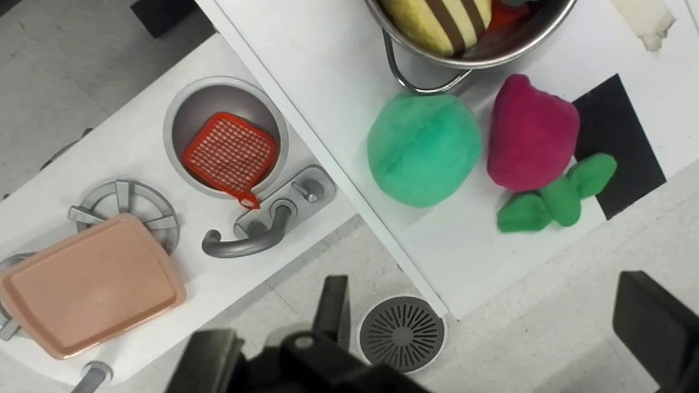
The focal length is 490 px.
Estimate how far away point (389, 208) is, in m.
0.334
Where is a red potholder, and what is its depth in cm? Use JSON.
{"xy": [230, 153], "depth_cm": 69.7}
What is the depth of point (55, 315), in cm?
68.7
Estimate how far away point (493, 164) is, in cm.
30.4
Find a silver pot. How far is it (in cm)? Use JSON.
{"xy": [480, 65], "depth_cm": 25.9}
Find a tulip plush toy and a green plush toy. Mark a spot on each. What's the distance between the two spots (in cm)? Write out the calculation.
Tulip plush toy: at (533, 137), depth ≈ 28.4 cm
Green plush toy: at (423, 151), depth ≈ 26.4 cm
Offset across the image ≈ 6.6 cm
Depth offset = 28.4 − 26.4 = 2.0 cm
Straight-line distance = √(offset across the image² + depth offset²) = √(6.6² + 2.0²) = 6.9 cm
